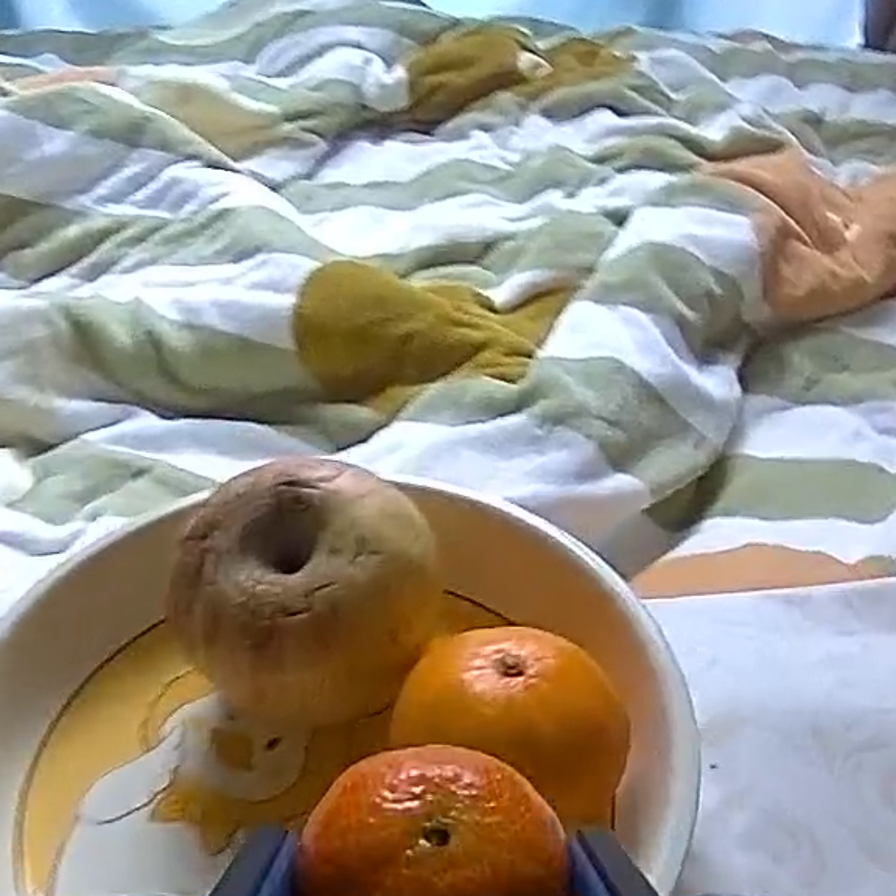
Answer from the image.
- Under the rule 'ignore the orange at (428,861) unless it is the nearer of it and the wrinkled brown apple to the lens', is the orange at (428,861) ignored?
- no
- Sorting items by how far they are from the camera, closest first, does the wrinkled brown apple come after the orange at (428,861)?
- yes
- Taking image rows numbered from the bottom, is the row of the wrinkled brown apple minus the row of the orange at (428,861) positive or negative?
- positive
- Pushing the wrinkled brown apple rightward: does that bring it nearer the image centre?
- yes
